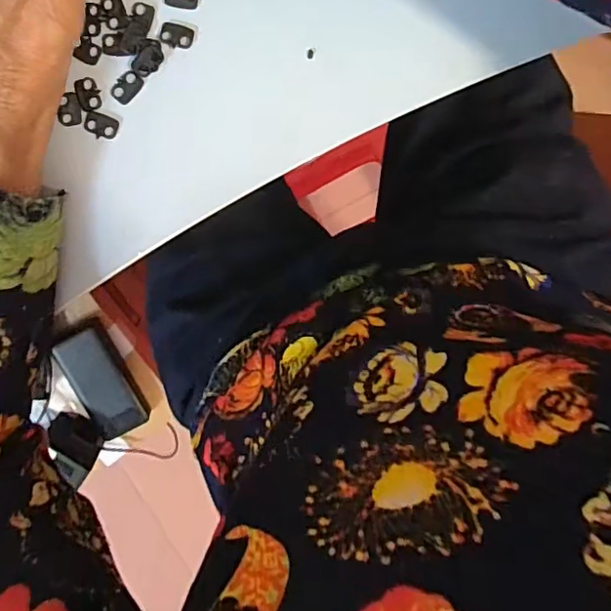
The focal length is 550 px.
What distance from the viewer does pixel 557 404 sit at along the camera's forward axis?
0.285 metres

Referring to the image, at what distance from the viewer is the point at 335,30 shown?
0.283 meters

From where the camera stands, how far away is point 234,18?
0.895ft

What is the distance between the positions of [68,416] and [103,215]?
1.973 ft

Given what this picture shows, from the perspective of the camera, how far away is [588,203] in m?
0.445

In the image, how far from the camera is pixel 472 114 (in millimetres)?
471

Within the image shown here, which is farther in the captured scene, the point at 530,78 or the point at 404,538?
the point at 530,78

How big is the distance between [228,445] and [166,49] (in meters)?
0.286

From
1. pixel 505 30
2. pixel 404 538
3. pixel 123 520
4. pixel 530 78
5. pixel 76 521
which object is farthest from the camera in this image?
pixel 123 520

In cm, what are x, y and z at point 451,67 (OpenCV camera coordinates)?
(7.9, -13.3, 29.3)

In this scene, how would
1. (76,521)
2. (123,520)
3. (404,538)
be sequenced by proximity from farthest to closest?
(123,520) > (76,521) > (404,538)

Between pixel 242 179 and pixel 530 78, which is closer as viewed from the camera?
pixel 242 179

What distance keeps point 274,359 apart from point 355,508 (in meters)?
0.173

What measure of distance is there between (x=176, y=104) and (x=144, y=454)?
0.639 m

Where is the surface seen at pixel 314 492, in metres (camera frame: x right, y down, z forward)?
(0.000, 0.080, 0.286)

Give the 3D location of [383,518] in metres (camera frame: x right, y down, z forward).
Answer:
(0.028, 0.081, 0.259)

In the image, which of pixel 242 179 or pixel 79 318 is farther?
pixel 79 318

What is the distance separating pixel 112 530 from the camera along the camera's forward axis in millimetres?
822

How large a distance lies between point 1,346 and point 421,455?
21.0cm

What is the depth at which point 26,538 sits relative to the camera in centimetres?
27.3

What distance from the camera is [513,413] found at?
0.953 feet

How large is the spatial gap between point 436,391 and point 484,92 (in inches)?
11.49

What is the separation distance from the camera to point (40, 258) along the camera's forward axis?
0.282m
